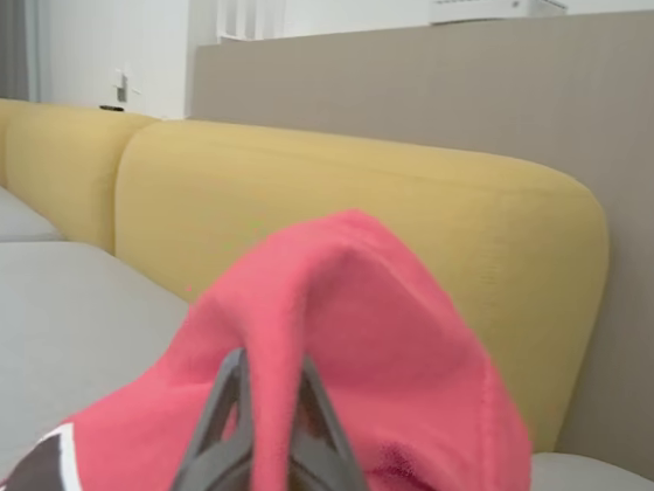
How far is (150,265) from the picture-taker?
134.1 centimetres

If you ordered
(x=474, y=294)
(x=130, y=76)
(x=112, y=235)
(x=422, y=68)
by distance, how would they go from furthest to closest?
(x=130, y=76) > (x=112, y=235) > (x=422, y=68) > (x=474, y=294)

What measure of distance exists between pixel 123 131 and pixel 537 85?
41.24 inches

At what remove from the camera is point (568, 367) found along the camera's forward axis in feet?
2.717

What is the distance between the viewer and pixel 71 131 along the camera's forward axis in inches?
66.61

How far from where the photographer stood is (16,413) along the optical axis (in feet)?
1.901

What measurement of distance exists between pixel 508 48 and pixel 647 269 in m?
0.415

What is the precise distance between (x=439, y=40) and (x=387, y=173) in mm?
402

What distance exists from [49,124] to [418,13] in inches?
48.41

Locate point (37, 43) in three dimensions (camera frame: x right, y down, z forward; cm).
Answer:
(-151.1, -105.7, 298.4)

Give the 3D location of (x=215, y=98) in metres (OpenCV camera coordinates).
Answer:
(-0.324, -0.420, 1.692)

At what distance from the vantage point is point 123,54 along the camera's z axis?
2.132 m

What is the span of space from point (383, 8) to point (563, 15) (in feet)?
2.311

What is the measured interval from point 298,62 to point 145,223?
1.715ft

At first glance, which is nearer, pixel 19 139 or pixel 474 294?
pixel 474 294

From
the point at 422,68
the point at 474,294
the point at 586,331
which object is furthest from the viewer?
the point at 422,68

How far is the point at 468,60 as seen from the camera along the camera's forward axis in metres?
1.054

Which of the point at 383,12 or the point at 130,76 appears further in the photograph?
the point at 130,76

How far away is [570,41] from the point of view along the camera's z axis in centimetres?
92.0

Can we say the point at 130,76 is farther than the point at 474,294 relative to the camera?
Yes

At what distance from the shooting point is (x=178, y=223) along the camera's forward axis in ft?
3.999

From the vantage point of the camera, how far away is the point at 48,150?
6.089ft

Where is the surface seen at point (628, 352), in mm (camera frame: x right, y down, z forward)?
(431, 155, 844)
